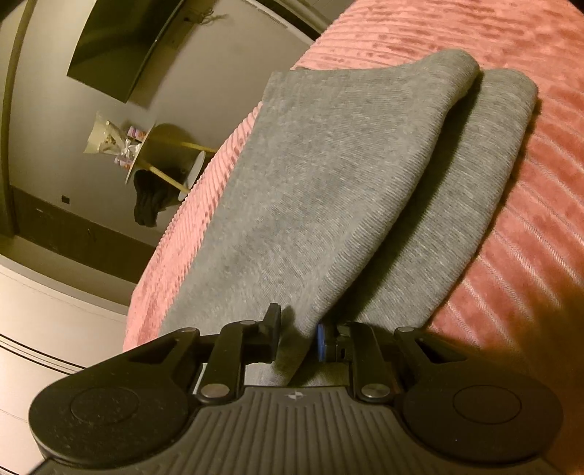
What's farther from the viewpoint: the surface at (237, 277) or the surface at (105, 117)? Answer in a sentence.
When the surface at (237, 277) and the surface at (105, 117) are compared by camera distance, the farther is the surface at (105, 117).
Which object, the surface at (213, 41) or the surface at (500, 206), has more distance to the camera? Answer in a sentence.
Between the surface at (213, 41) and the surface at (500, 206), the greater distance from the camera belongs to the surface at (213, 41).
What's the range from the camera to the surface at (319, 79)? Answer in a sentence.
From the viewpoint of this photo, the surface at (319, 79) is 185 millimeters away.
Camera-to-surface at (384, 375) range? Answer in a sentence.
The estimated depth of the surface at (384, 375) from the camera is 61 millimeters.
